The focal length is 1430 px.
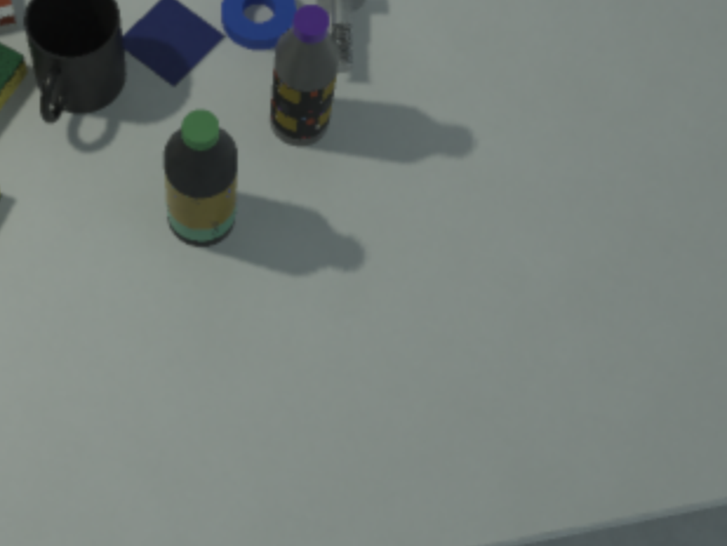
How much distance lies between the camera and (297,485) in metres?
1.198

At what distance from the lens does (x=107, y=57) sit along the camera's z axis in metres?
1.236

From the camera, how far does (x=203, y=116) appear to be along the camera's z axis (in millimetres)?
1119

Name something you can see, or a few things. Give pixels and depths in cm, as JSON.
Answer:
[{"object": "mug", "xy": [76, 31], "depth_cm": 132.1}]

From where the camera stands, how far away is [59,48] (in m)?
1.323

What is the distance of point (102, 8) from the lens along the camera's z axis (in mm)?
1272

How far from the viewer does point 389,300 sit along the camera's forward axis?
1266mm

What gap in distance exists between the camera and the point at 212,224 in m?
1.226
